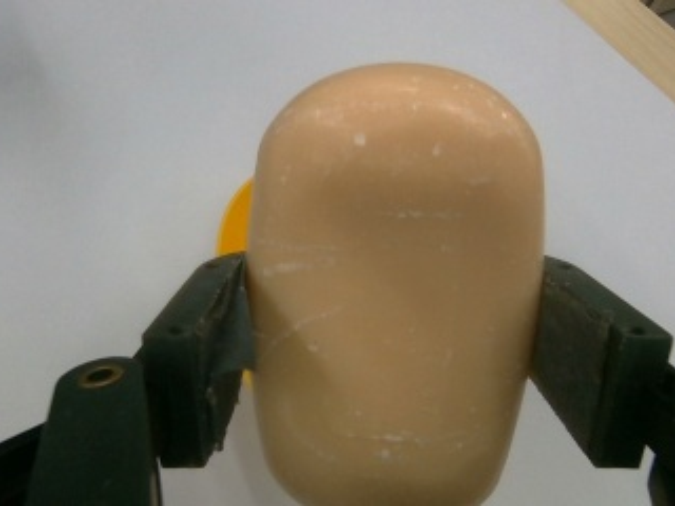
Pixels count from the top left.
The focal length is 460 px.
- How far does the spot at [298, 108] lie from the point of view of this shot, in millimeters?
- 80 mm
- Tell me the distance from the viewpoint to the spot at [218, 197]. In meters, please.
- 0.236 m
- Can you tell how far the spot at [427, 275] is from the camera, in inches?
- 3.1 in
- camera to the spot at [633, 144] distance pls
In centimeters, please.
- 27.0 cm
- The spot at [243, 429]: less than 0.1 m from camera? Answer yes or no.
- no
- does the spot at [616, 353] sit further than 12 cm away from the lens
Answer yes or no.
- no
